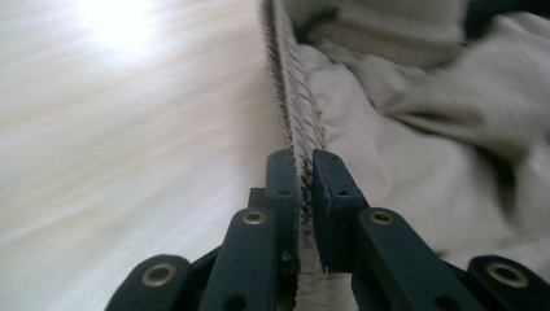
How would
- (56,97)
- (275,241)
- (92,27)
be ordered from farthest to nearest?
(92,27)
(56,97)
(275,241)

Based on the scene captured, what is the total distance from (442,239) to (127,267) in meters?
0.17

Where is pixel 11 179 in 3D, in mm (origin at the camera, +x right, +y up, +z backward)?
(-126, -11, -133)

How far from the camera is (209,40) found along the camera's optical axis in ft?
0.68

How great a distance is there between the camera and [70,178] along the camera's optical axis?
0.14 m

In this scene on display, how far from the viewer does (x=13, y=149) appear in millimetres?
140

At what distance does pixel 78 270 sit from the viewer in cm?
12.1

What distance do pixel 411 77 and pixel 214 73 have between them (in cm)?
15.1

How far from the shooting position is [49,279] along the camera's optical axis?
11.7 cm

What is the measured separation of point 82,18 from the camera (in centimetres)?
19.3

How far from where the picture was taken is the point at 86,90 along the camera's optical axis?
0.17 metres

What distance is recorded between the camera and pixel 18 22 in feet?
0.59

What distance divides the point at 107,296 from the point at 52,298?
2.0cm

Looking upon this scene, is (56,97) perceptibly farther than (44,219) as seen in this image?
Yes

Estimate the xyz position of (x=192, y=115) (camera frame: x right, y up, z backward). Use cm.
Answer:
(-5.1, 2.4, -17.2)

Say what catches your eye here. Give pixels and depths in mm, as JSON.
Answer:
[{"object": "cloth", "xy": [415, 149], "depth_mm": 193}]

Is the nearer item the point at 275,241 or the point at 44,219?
the point at 275,241

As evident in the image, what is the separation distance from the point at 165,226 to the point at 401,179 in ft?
0.46
